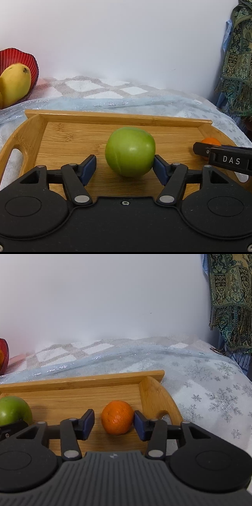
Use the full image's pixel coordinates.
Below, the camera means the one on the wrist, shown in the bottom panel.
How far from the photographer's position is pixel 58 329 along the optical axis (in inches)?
18.35

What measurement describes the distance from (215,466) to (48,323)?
569mm

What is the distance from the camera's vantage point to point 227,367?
291 millimetres

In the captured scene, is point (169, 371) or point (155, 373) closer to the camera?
point (155, 373)

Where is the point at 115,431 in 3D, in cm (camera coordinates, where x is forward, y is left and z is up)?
(14.9, 1.1, -5.6)

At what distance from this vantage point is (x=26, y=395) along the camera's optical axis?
22.7 cm

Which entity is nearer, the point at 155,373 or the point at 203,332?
the point at 155,373

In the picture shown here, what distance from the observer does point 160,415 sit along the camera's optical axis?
167 mm

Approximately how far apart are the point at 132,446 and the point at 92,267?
486mm

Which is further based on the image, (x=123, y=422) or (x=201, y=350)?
(x=201, y=350)

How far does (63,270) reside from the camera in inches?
13.39

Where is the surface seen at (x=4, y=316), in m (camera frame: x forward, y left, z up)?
(0.390, 0.492, 0.262)

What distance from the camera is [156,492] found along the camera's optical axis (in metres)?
0.037

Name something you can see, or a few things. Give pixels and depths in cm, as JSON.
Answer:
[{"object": "orange", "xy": [117, 417], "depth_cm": 14.9}]

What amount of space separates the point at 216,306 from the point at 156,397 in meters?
0.423

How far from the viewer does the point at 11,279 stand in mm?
306

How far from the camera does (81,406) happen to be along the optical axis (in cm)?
20.3

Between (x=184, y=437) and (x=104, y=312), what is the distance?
46.9cm
